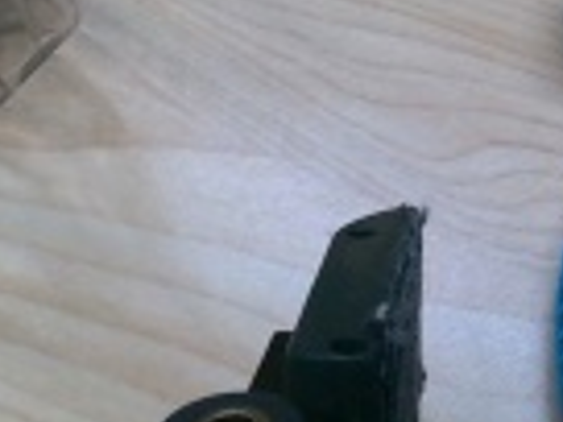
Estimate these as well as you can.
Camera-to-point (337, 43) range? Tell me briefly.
Close to 20.5cm.
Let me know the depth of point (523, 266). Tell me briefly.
Roughly 17.1cm from the viewpoint.
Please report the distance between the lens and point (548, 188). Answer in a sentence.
I'd say 17.9cm.
